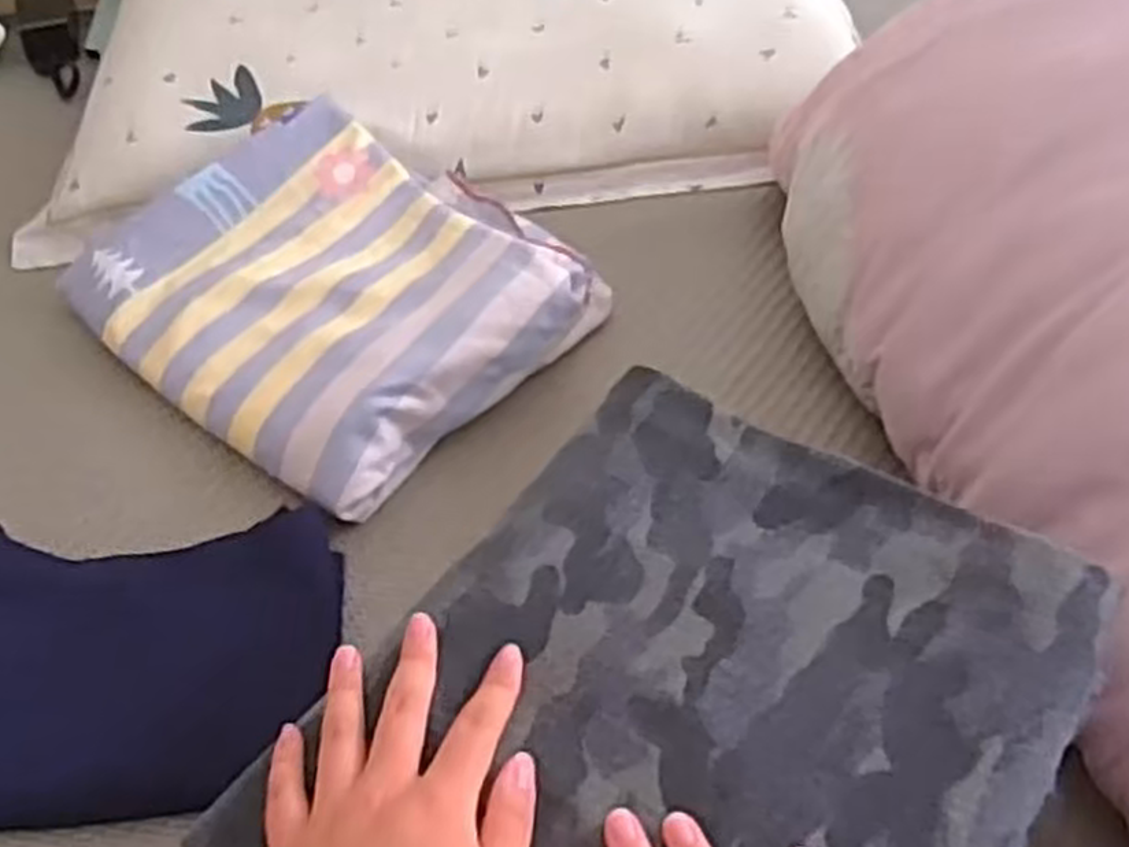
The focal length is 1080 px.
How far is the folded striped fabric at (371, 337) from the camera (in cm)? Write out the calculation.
Edges: (64, 278), (609, 309)
Real span ≈ 39.7 cm
Apparent span = √((609 - 64)² + (309 - 278)²) = 546 px
Depth = focal length × real span / apparent span = 1080 × 39.7 / 546 = 78.5 cm
